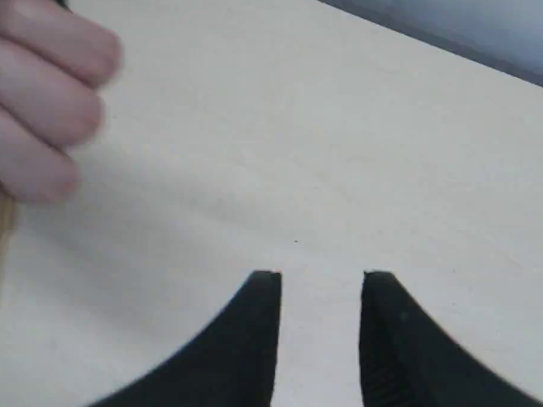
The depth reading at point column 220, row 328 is 9.0 cm.
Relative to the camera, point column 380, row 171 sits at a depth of 40.2 cm.
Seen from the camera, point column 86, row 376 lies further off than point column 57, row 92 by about 16.8 cm.
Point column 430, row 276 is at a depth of 37.3 cm.
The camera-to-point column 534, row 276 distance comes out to 37.8 cm.
